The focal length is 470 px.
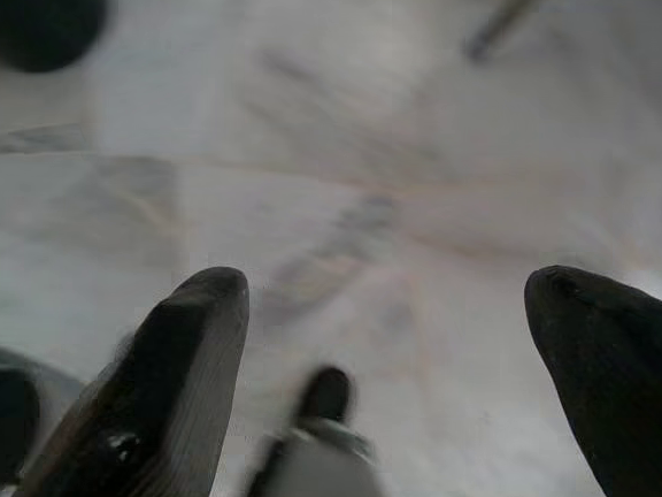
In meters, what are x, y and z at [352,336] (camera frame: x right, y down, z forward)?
(0.027, 0.117, 0.621)

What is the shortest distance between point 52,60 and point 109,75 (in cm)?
10.6

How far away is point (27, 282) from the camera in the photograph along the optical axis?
71.5cm

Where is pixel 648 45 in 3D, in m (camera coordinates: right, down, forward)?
(0.546, -0.349, 0.812)

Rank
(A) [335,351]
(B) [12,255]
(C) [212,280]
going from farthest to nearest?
1. (B) [12,255]
2. (A) [335,351]
3. (C) [212,280]

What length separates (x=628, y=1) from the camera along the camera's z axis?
0.818m

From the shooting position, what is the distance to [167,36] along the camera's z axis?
2.509 ft

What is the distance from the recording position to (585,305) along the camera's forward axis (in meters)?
0.078

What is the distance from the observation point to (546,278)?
0.302ft

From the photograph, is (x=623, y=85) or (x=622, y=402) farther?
(x=623, y=85)

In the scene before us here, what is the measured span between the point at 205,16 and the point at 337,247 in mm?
459

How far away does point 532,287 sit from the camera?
0.097 m

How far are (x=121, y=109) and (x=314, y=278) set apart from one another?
0.441m

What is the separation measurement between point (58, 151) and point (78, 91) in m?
0.108

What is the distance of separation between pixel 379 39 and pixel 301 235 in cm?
36.5

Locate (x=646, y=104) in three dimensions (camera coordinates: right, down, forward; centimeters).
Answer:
(53.3, -24.4, 79.7)

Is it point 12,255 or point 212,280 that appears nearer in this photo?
point 212,280

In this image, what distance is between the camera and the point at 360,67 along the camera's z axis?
29.36 inches

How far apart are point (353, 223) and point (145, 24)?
502mm

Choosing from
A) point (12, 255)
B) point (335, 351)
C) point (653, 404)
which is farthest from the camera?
point (12, 255)

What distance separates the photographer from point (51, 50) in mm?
765

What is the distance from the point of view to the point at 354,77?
73.9 cm
